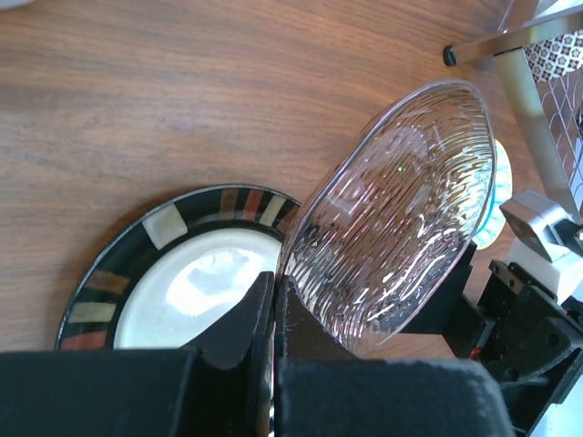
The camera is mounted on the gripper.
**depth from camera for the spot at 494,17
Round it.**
Approximately 46 cm.

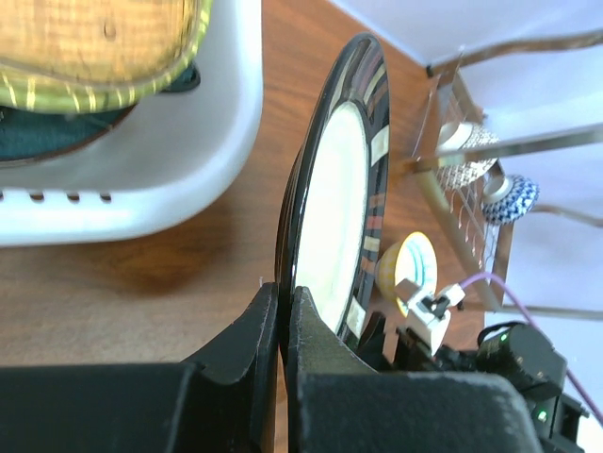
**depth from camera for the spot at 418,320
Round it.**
Approximately 40 cm.

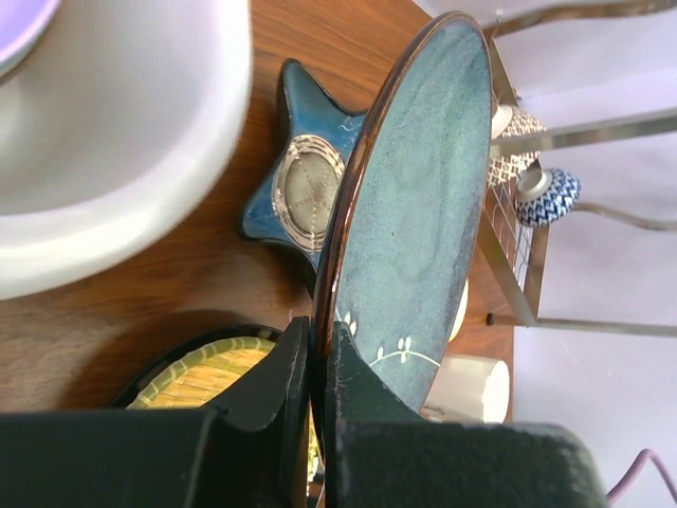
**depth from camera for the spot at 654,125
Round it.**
Approximately 35 cm.

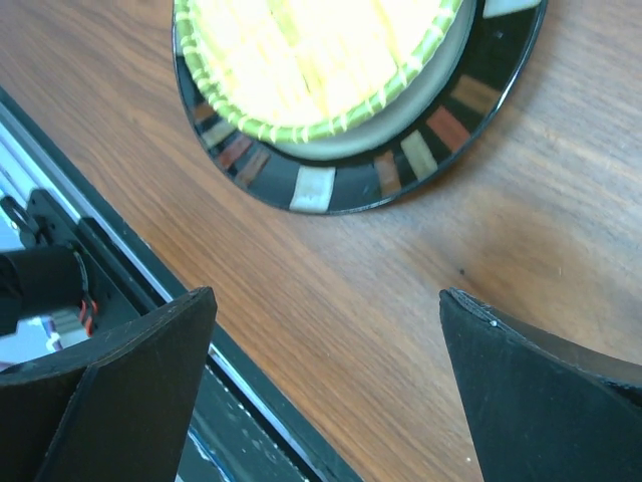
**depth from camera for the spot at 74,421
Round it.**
Approximately 7 cm.

